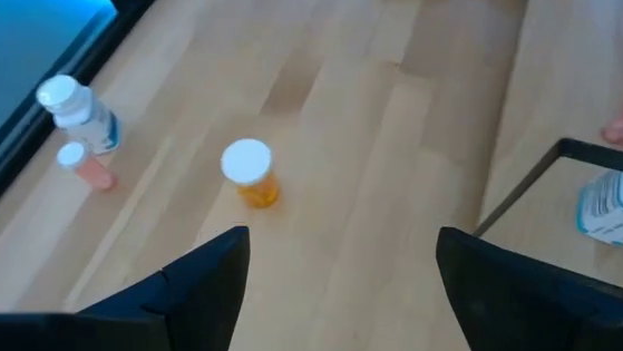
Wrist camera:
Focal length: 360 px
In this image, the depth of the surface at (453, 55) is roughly 45 cm.
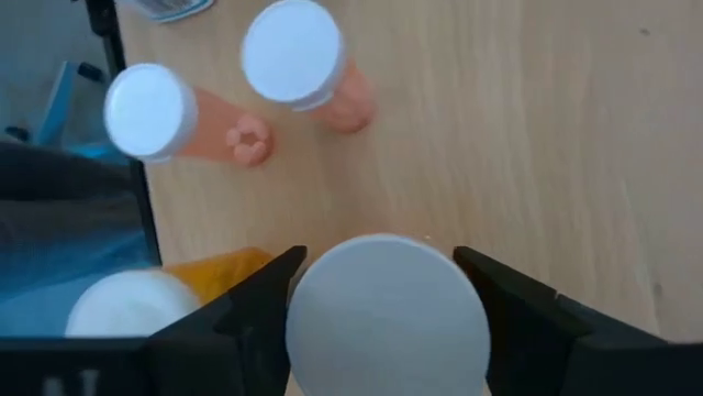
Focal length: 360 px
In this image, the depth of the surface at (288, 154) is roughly 16 cm.
